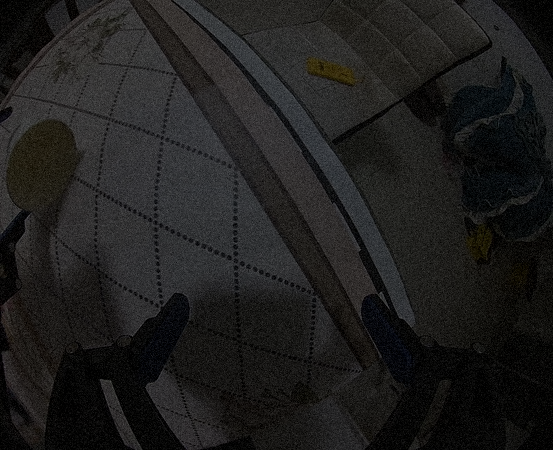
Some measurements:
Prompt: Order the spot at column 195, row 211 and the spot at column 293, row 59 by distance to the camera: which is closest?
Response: spot at column 195, row 211

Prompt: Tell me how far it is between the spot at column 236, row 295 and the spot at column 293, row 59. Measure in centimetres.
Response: 60.1

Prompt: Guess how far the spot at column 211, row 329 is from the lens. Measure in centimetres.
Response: 13.9

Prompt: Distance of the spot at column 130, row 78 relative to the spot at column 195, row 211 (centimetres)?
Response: 14.5

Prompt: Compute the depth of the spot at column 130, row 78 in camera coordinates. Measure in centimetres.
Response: 11.7

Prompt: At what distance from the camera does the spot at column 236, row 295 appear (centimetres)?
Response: 14.2

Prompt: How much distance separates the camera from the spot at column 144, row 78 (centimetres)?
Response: 12.0

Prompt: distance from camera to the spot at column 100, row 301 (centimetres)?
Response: 12.3

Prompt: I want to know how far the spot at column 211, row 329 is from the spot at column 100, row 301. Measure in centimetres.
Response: 9.7

